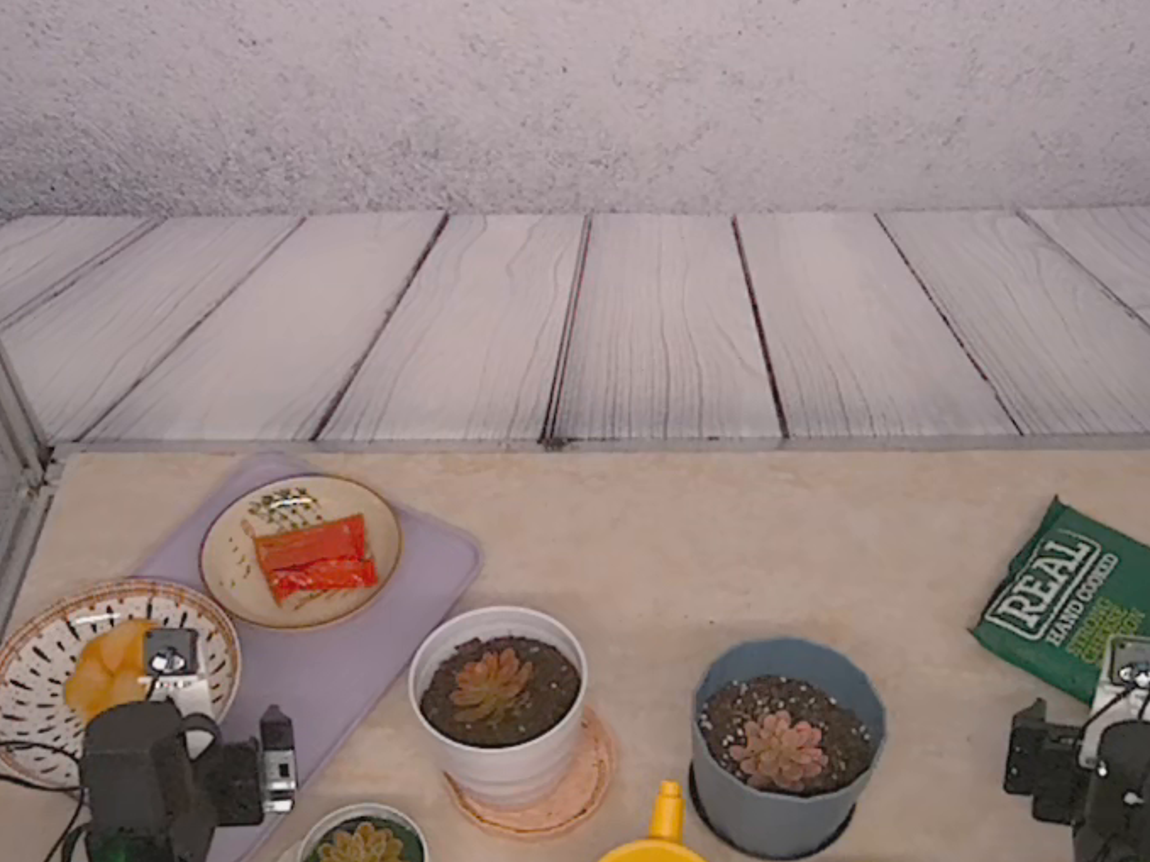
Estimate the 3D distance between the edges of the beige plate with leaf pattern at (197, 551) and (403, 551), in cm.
18.4
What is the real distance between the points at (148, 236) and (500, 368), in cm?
32.9
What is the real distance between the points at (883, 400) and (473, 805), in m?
0.563
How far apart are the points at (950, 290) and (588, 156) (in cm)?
35.1
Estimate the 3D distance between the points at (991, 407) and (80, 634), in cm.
86.3
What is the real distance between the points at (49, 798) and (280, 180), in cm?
52.6
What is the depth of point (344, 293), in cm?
114.2
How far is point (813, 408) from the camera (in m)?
1.241
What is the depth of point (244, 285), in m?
1.132
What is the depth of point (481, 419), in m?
1.252
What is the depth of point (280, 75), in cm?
98.8
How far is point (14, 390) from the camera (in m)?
1.206
